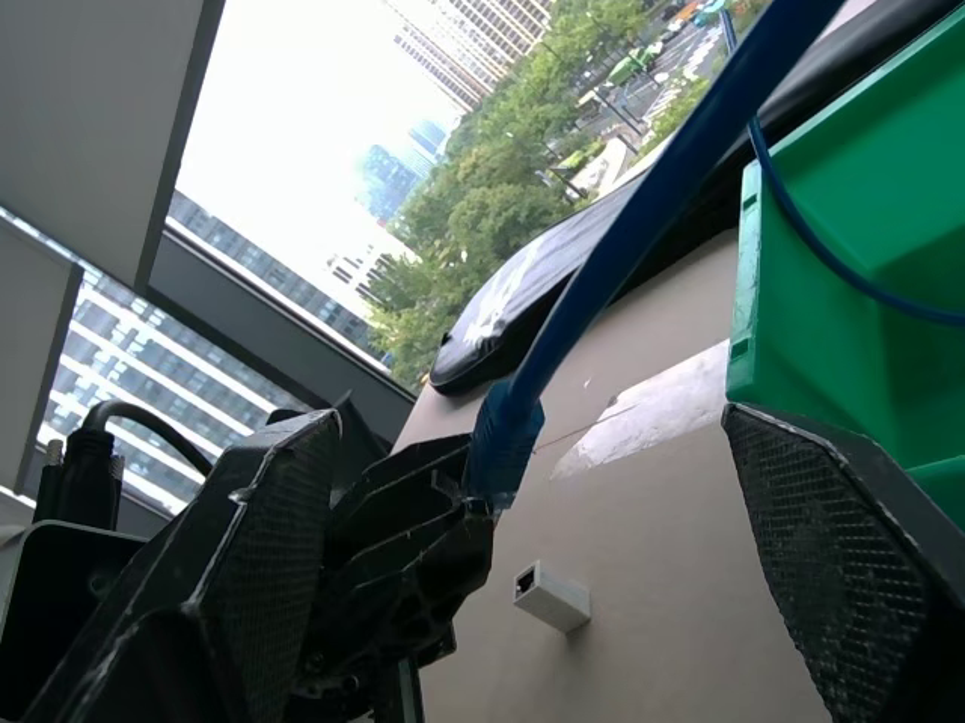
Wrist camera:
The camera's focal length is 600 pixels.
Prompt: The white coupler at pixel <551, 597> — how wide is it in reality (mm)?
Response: Somewhere near 25 millimetres.

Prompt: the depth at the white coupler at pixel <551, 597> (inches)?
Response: The white coupler at pixel <551, 597> sits about 12.1 inches away.

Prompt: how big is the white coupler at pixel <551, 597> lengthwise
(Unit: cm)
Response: Maybe 4.3 centimetres.

